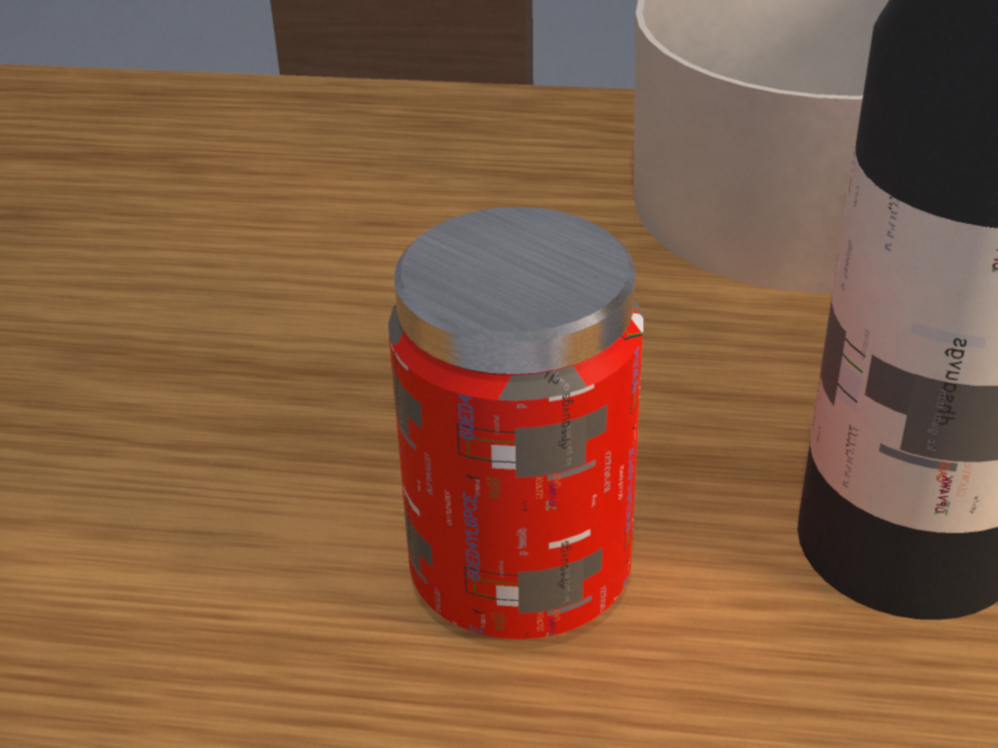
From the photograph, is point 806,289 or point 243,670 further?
point 806,289

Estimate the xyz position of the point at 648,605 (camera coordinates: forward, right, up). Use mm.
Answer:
(456, 50, -78)

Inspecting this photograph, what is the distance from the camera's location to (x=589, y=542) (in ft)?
1.378

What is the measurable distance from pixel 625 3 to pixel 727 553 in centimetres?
276.8

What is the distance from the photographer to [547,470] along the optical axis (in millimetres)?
394

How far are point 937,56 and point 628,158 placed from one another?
1.185 feet

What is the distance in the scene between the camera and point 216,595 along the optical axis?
1.521 feet

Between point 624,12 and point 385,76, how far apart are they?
148.8 centimetres

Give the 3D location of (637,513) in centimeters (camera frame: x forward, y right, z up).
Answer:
(49.1, 5.0, -5.1)

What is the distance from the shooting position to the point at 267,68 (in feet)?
9.350

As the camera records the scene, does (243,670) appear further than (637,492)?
No

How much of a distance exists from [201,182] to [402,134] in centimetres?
11.0

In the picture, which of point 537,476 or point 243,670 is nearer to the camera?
point 537,476

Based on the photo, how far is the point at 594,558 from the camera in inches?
16.76

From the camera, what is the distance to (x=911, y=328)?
15.18 inches

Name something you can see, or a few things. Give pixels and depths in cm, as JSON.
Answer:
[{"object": "jar", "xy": [518, 418], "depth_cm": 38.1}]

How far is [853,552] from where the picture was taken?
444 mm

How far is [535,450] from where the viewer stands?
389 millimetres
